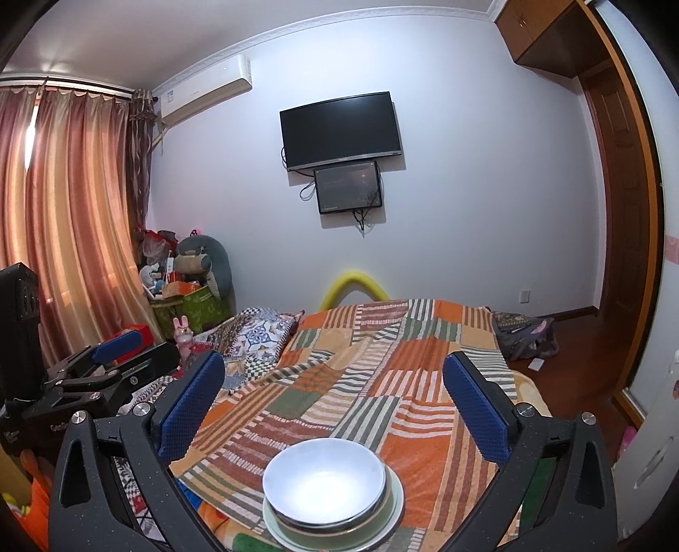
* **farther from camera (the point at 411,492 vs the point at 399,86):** point at 399,86
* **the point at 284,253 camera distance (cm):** 177
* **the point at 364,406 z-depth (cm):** 49
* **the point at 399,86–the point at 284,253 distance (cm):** 139
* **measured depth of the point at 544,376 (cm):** 106
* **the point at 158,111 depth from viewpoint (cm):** 159
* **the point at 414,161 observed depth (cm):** 145
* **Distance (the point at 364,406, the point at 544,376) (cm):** 132
